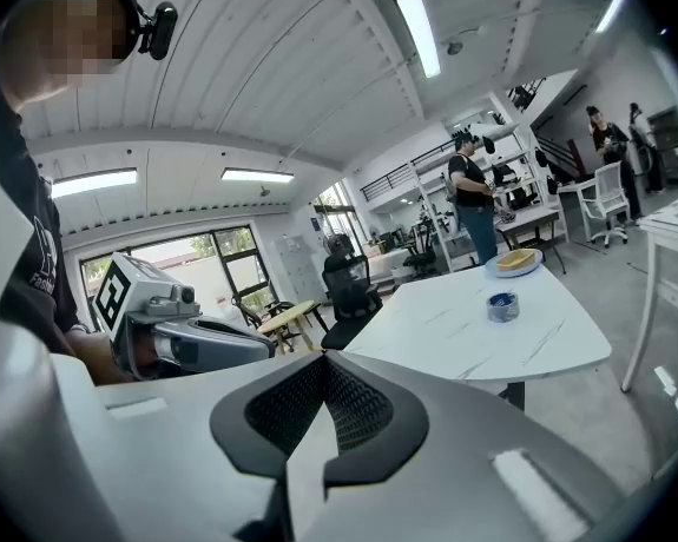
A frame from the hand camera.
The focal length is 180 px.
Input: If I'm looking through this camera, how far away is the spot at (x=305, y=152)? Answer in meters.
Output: 2.701 m
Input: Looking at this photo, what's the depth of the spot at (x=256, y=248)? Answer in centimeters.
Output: 407.0 cm
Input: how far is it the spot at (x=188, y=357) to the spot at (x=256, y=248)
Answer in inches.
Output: 174.6 in
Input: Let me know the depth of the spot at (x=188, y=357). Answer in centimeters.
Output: 11.2 cm
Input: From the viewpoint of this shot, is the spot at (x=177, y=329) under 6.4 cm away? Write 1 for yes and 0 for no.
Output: 0
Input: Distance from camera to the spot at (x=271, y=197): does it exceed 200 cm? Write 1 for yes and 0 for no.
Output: 1
